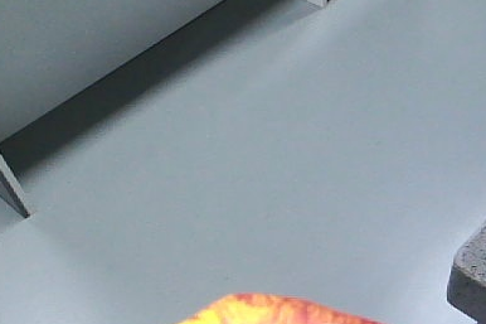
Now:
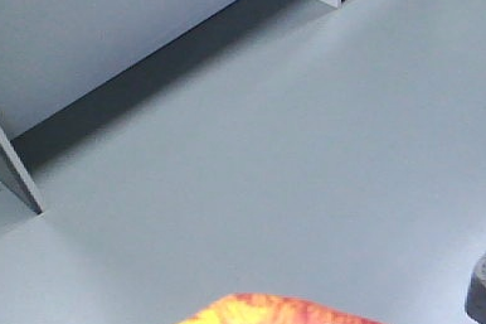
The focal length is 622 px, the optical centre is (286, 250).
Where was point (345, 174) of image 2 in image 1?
[333, 172]
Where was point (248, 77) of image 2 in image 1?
[235, 77]
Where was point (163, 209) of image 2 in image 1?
[152, 210]
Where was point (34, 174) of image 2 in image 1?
[21, 177]
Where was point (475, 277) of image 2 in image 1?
[455, 266]
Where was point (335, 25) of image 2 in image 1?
[321, 24]
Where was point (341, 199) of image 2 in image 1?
[330, 197]
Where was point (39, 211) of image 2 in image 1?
[27, 214]
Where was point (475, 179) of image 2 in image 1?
[462, 175]
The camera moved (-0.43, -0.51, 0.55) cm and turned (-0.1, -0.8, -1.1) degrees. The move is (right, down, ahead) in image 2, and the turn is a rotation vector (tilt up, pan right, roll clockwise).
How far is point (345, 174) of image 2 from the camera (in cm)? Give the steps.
In image 1: (333, 172)
Lens distortion: small
Corrected for the turn = (333, 172) rotated by (0.1, 0.8, 1.1) degrees = (343, 172)
Parallax in x = 343 - 345 = -2 px, too small to triangulate
Estimated depth ≈ 153.8 cm
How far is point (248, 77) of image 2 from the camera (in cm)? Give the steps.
In image 1: (235, 77)
Lens distortion: small
Corrected for the turn = (235, 77) rotated by (0.1, 0.8, 1.1) degrees = (247, 75)
Parallax in y = 75 - 77 = -2 px, too small to triangulate
Estimated depth ≈ 181.4 cm
